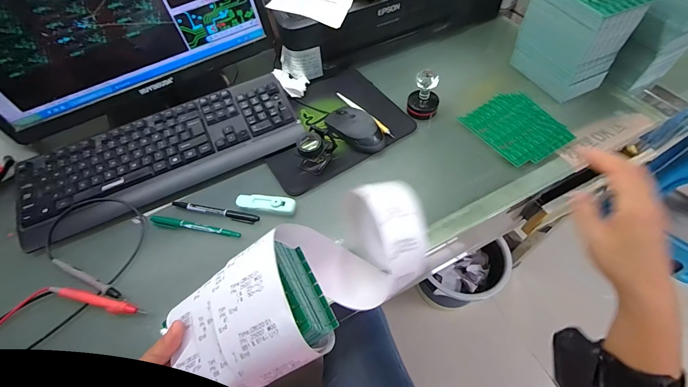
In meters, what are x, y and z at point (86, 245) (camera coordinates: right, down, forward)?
(-0.377, 0.076, 0.466)

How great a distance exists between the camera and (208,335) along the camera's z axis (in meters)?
0.26

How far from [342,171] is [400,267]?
8.78 inches

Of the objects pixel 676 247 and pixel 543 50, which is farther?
pixel 676 247

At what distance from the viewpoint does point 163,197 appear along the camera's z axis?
493 millimetres

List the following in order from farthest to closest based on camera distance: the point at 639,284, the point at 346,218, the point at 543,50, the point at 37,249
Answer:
the point at 543,50 → the point at 37,249 → the point at 346,218 → the point at 639,284

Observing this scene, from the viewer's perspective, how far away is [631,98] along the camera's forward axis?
1.805ft

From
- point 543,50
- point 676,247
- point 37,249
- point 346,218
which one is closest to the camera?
point 346,218

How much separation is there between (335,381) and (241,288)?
1.328 feet

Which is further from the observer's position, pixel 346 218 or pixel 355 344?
pixel 355 344

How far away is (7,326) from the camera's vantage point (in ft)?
1.33

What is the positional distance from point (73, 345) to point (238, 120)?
38.3 cm

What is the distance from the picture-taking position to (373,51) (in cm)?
63.7

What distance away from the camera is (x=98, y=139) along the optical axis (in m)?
0.53

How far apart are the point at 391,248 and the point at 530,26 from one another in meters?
0.49

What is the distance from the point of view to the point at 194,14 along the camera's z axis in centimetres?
50.8

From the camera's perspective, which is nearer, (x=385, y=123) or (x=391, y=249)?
(x=391, y=249)

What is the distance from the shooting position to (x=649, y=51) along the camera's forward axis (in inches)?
19.87

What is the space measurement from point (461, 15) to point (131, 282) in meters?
0.74

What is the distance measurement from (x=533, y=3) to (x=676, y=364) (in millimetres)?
521

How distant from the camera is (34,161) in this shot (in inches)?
19.97

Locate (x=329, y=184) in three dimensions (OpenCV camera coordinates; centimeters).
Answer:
(-2.3, -1.4, 49.8)

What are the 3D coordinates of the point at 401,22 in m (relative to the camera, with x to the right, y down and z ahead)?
(0.110, -0.326, 0.607)
